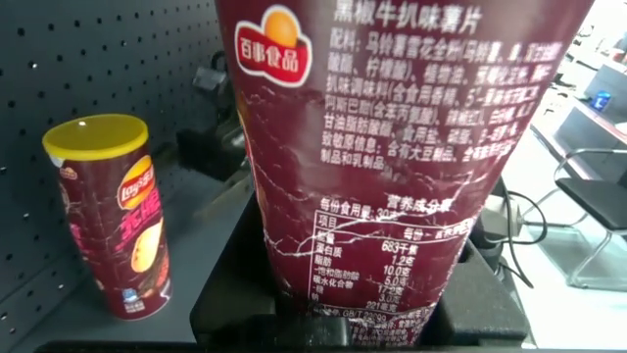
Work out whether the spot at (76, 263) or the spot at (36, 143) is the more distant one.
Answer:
spot at (76, 263)
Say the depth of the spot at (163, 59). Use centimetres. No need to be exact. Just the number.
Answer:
40
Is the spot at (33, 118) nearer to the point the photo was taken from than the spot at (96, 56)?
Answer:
Yes
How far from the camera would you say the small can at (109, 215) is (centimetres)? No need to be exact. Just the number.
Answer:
25
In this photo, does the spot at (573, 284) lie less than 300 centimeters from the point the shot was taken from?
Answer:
Yes
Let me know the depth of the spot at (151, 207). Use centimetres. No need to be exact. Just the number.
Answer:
30
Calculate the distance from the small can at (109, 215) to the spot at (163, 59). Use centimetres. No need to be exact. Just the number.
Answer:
23
